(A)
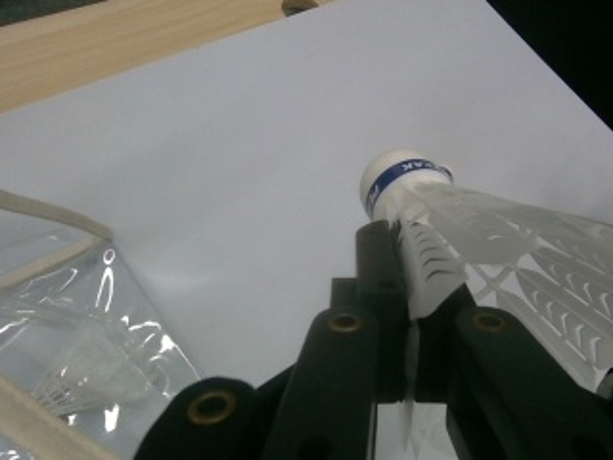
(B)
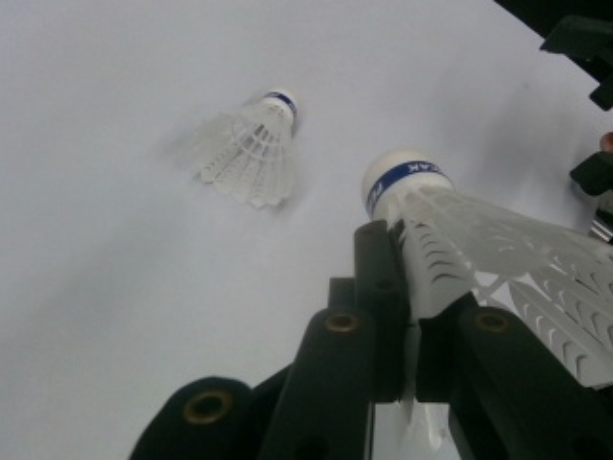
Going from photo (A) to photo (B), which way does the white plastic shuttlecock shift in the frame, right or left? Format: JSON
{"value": "right"}
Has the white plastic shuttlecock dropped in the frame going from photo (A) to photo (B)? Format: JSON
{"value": "no"}
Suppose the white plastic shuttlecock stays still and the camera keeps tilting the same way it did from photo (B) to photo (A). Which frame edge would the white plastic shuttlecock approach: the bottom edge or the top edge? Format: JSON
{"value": "the bottom edge"}
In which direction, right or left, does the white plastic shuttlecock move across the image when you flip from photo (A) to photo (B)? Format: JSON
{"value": "right"}
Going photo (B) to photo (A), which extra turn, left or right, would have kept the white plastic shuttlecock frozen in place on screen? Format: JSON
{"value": "left"}
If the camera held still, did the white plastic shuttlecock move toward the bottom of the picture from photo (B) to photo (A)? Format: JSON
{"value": "yes"}
